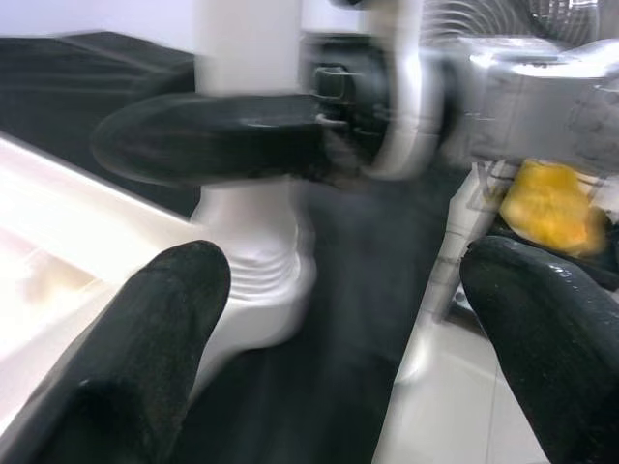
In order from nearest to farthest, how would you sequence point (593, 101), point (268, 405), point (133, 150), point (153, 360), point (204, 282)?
point (153, 360), point (204, 282), point (133, 150), point (593, 101), point (268, 405)

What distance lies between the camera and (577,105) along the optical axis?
0.453 feet

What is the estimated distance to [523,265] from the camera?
7.9cm

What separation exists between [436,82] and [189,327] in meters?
0.115

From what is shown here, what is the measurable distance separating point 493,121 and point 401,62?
0.042 meters

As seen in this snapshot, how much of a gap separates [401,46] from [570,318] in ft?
0.334

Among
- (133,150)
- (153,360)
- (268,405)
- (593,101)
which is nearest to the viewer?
(153,360)

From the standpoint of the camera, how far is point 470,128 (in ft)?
0.476

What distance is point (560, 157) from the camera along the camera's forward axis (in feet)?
0.482

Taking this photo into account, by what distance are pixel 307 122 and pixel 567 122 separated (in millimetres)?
97

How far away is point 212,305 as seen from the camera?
85 millimetres

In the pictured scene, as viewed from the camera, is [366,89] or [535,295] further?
[366,89]

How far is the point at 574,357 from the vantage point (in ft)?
0.201

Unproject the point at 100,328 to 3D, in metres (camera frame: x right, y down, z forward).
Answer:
(-0.034, 0.015, 0.061)

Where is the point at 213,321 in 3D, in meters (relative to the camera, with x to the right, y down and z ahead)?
(-0.022, 0.020, 0.087)

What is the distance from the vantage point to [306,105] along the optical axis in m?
0.118

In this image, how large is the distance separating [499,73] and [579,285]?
0.317 feet

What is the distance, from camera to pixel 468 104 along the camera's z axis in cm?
14.2

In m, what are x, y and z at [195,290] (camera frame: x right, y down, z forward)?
(-0.023, 0.012, 0.077)

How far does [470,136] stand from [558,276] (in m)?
0.088

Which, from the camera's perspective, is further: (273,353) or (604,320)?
(273,353)

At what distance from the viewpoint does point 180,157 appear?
109 mm
